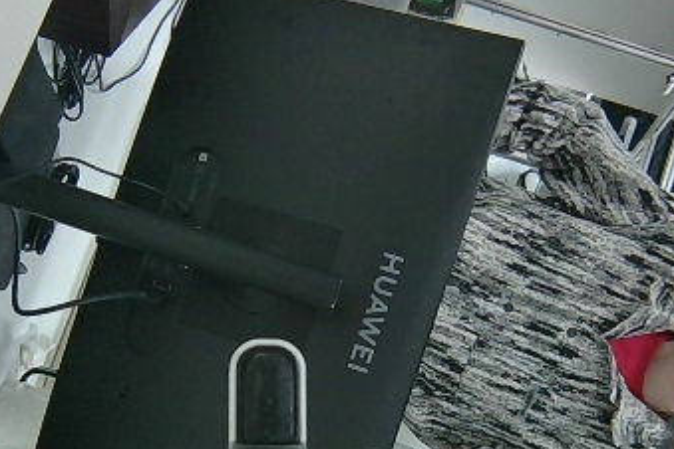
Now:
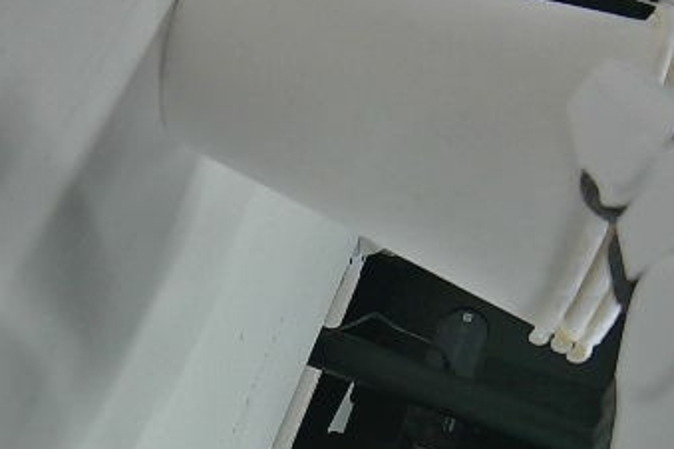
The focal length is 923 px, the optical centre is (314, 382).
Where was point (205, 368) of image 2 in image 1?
out of view
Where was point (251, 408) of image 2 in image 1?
out of view
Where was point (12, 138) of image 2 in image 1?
out of view
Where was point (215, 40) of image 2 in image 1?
out of view
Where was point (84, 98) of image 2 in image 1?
out of view
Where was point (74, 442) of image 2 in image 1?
out of view
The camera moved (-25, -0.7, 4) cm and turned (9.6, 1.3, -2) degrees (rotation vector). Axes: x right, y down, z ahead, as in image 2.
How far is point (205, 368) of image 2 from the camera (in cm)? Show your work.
Same point in image 1: out of view, so can't triangulate
Estimated depth ≈ 35.5 cm
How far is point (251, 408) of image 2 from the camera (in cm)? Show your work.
Same point in image 1: out of view, so can't triangulate
Estimated depth ≈ 46.7 cm
